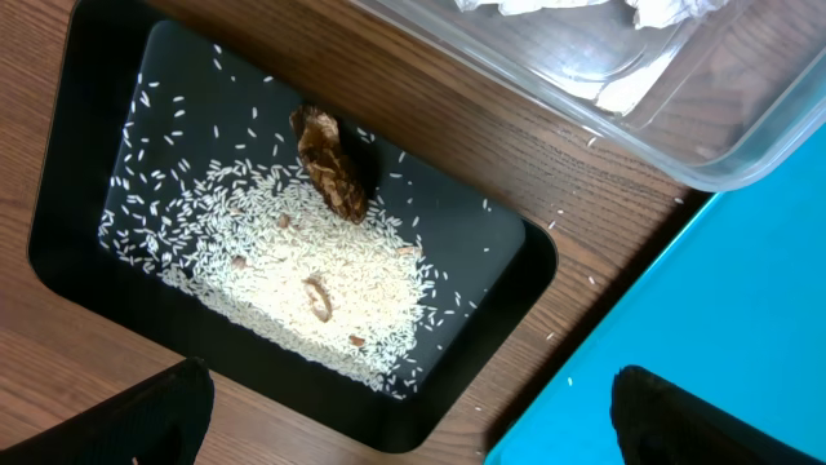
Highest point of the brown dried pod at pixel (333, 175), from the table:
2.6 centimeters.
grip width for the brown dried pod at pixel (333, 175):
2.4 centimeters.
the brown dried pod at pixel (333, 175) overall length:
6.9 centimeters.
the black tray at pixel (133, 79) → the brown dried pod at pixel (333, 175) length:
13.6 centimeters.
